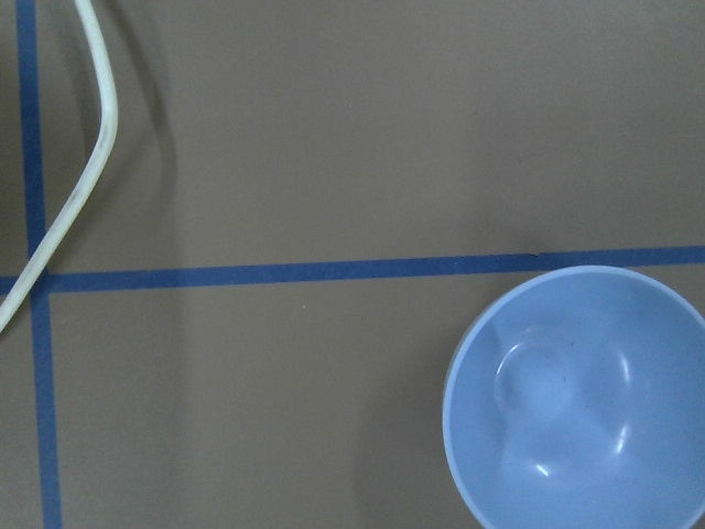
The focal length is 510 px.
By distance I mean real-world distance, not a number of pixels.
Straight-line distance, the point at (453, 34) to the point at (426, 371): 18.6 cm.
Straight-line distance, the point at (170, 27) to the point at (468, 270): 20.8 cm.
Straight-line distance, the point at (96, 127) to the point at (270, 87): 9.5 cm.
